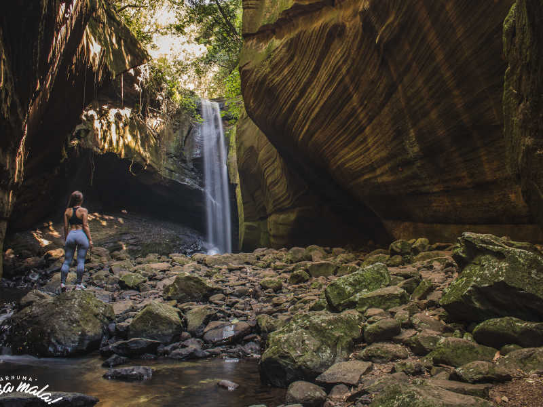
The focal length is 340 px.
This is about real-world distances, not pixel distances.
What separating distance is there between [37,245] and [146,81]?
8.62 meters

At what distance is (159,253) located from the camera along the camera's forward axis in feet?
48.7

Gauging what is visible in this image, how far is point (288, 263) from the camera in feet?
29.8

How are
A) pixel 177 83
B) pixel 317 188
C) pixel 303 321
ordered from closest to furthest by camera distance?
pixel 303 321 → pixel 317 188 → pixel 177 83

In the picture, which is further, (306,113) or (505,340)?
(306,113)

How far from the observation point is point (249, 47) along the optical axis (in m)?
9.43

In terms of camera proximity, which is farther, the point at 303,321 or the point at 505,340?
the point at 303,321

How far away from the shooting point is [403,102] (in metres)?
6.15

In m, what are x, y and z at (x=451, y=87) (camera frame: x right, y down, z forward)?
(2.73, -1.76, 5.17)

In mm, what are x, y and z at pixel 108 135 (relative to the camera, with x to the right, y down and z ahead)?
(-6781, -2836, 14430)

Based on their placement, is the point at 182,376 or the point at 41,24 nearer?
the point at 182,376

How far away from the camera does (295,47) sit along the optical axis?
25.8 ft

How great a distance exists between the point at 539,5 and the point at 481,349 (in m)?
2.43

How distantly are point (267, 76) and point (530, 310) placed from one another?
7.68 m

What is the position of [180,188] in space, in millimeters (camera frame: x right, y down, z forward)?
(-4736, -757, 17959)

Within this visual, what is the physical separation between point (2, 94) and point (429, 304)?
19.9 feet

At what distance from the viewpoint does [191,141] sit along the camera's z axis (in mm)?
19722

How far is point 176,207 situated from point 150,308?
49.2 feet

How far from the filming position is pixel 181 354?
410 cm

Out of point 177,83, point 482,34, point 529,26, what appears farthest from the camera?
point 177,83

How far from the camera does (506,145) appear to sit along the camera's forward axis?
342cm

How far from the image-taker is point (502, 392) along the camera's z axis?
2027 millimetres

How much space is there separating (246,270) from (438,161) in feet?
16.9
